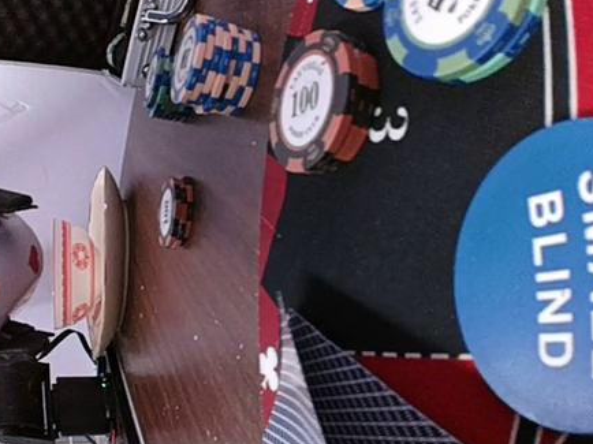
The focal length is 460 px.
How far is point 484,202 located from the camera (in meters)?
0.077

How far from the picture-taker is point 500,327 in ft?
0.233

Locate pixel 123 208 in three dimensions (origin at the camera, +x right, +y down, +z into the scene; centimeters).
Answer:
(-16.9, -1.5, 43.5)

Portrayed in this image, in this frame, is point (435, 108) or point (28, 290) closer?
point (435, 108)

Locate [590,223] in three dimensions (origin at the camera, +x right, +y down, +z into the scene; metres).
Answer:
(0.043, 0.000, 0.059)

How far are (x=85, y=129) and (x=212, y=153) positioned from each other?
1.268 feet

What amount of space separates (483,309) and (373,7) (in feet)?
0.271

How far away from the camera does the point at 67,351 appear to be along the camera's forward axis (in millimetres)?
575

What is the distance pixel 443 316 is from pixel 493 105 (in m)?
0.042

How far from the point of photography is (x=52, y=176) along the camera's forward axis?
20.91 inches

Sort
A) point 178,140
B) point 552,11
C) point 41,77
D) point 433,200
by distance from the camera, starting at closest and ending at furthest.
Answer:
point 552,11 → point 433,200 → point 178,140 → point 41,77

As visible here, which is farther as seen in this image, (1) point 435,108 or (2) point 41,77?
(2) point 41,77

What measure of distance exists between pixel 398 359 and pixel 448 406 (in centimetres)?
1.7

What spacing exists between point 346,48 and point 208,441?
18.8 cm

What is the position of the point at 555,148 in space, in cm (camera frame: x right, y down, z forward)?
(4.1, -1.2, 6.5)

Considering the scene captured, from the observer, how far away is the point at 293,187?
0.474 ft

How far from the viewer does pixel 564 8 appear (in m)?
0.066

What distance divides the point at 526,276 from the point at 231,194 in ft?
0.479

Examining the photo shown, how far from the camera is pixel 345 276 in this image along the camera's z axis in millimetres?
117

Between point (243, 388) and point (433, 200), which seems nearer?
point (433, 200)

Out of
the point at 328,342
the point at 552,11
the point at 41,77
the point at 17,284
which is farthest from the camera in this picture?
the point at 41,77

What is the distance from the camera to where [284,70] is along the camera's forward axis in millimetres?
134

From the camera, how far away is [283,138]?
13.1 cm
